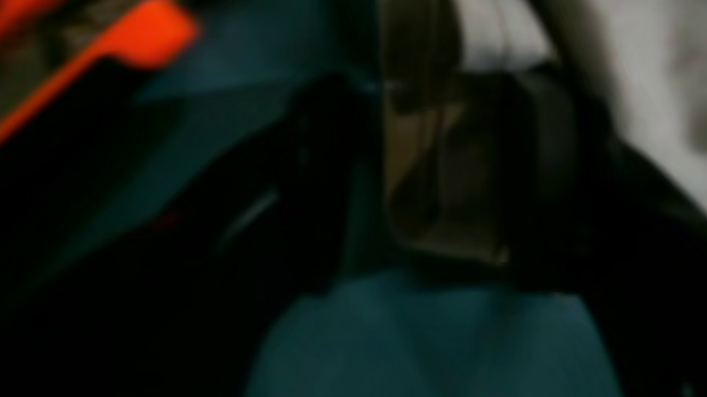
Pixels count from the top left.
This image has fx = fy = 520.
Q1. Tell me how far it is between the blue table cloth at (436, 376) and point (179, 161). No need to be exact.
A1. 77 mm

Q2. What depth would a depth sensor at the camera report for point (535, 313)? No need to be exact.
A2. 121 mm

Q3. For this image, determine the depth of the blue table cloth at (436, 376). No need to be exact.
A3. 127 mm

